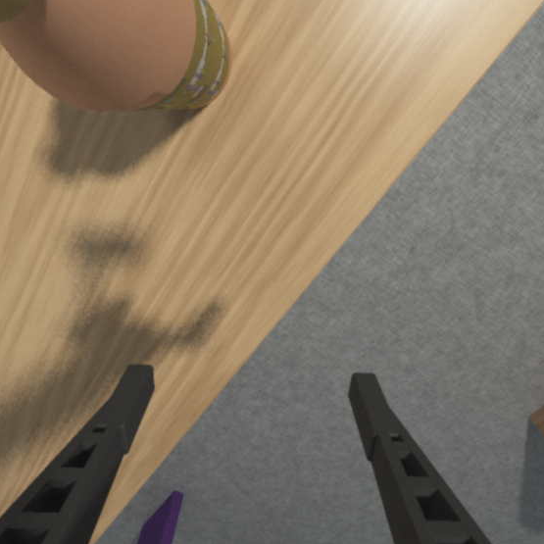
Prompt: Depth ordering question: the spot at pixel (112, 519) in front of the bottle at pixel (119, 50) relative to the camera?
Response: nope

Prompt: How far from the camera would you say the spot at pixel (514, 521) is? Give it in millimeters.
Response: 2011 millimeters from the camera.

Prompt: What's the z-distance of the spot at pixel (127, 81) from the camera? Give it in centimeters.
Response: Its depth is about 12.2 centimeters.

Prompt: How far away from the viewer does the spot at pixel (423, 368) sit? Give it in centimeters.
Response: Roughly 154.8 centimeters from the viewpoint.

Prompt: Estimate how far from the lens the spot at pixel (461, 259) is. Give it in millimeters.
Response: 1326 millimeters from the camera.

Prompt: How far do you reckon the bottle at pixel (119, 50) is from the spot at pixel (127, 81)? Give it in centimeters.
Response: Straight line: 1.3 centimeters.

